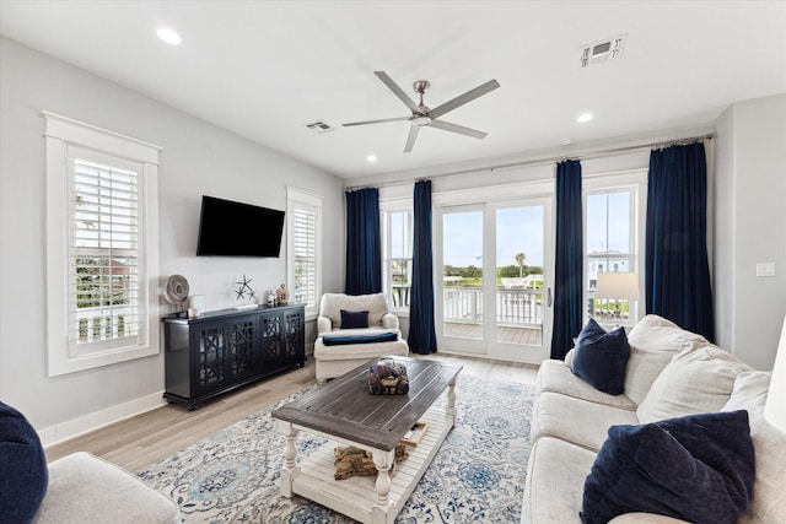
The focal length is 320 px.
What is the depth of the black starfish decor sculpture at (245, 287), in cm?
385.5
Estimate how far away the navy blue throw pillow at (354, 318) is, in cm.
419.9
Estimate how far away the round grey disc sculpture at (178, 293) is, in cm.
303.3
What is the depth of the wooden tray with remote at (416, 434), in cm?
226.2
